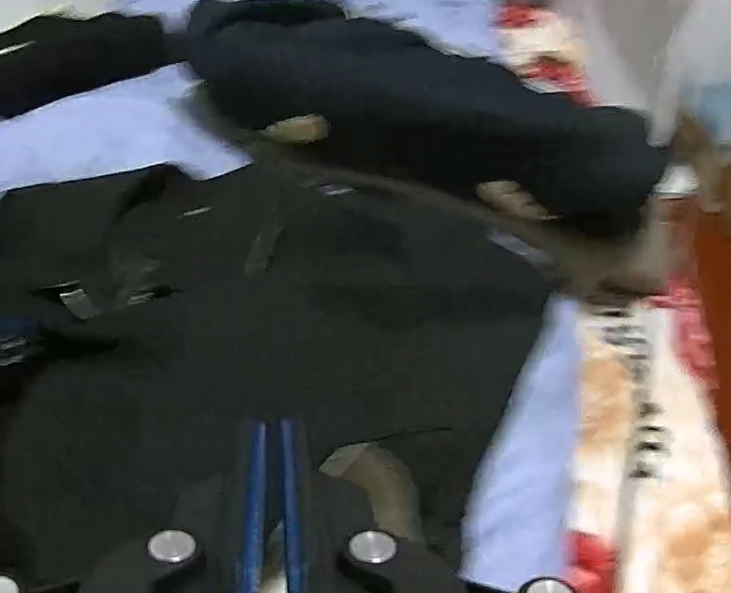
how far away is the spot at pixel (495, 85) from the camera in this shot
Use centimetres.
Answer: 45.0 centimetres.
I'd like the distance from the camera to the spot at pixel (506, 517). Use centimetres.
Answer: 25.8 centimetres, roughly.
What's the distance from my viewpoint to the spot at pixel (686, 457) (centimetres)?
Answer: The spot at pixel (686, 457) sits about 36.6 centimetres away.
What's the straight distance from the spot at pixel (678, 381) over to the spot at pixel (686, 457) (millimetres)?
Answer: About 82 millimetres.
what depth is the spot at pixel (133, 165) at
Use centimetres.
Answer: Estimated at 49.9 centimetres.
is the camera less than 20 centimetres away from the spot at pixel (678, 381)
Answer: no
